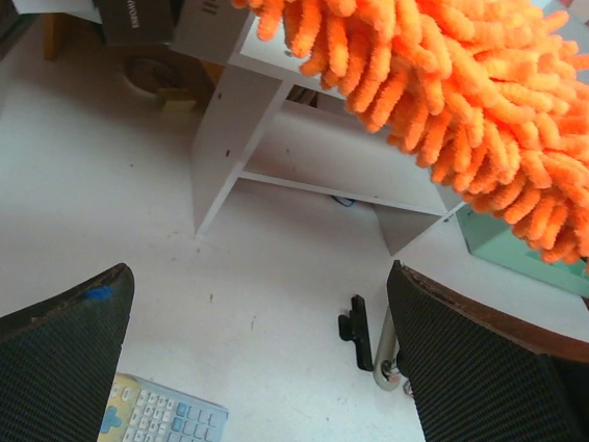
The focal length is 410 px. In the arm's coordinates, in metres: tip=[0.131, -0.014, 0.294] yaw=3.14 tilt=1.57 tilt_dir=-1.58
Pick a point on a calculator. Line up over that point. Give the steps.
Calculator: at (158, 429)
Where the gripper would land: (127, 432)
Offset right in the picture ≈ 0.026 m
Offset up in the picture ≈ 0.006 m
Picture right, in the arm's axes = (cos(yaw), sin(yaw)) = (cos(3.14), sin(3.14)) = (-1.000, 0.002)
Picture up, in the arm's axes = (-sin(yaw), cos(yaw)) = (-0.002, -1.000)
Move = offset right · picture right + offset up · picture up = 0.026 · (-1.000, 0.002) + 0.006 · (-0.002, -1.000) = (-0.026, -0.006) m
New position = tip + move = (0.131, -0.014) + (-0.026, -0.006) = (0.105, -0.020) m
Distance to move = √((-0.026)² + (-0.006)²) = 0.027 m
Already lined up (within 0.02 m)? 0.027 ≥ 0.02, so no
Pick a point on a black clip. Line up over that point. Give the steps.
Black clip: at (353, 328)
Where the gripper would land: (127, 432)
Offset right in the picture ≈ 0.254 m
Offset up in the picture ≈ 0.144 m
Picture right, in the arm's axes = (cos(yaw), sin(yaw)) = (cos(3.14), sin(3.14)) = (-1.000, 0.002)
Picture up, in the arm's axes = (-sin(yaw), cos(yaw)) = (-0.002, -1.000)
Move = offset right · picture right + offset up · picture up = 0.254 · (-1.000, 0.002) + 0.144 · (-0.002, -1.000) = (-0.254, -0.143) m
New position = tip + move = (0.131, -0.014) + (-0.254, -0.143) = (-0.123, -0.157) m
Distance to move = √((-0.254)² + (-0.143)²) = 0.291 m
Already lined up (within 0.02 m)? 0.291 ≥ 0.02, so no
